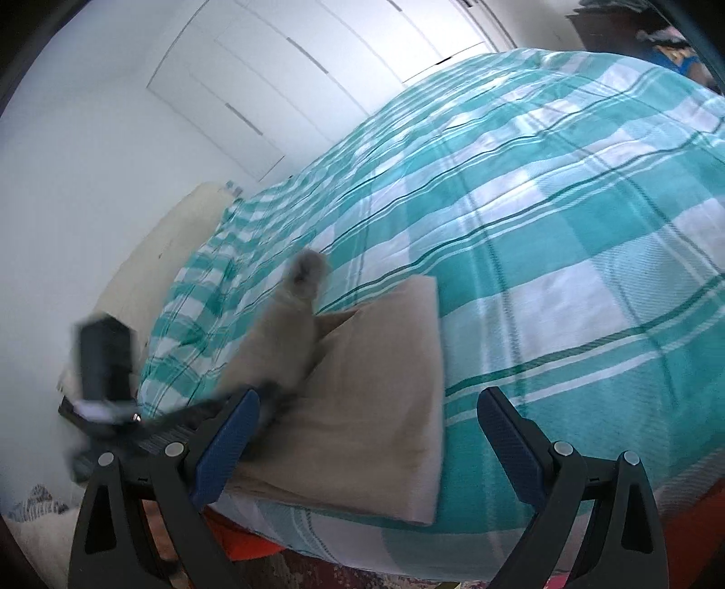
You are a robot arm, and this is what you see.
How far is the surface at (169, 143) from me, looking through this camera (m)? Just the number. 1.583
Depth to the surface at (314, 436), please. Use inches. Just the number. 7.9
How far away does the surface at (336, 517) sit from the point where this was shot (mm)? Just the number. 163
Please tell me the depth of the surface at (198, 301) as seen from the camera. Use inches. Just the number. 33.3
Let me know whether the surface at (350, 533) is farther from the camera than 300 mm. No.
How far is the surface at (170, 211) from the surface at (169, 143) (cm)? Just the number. 100.6
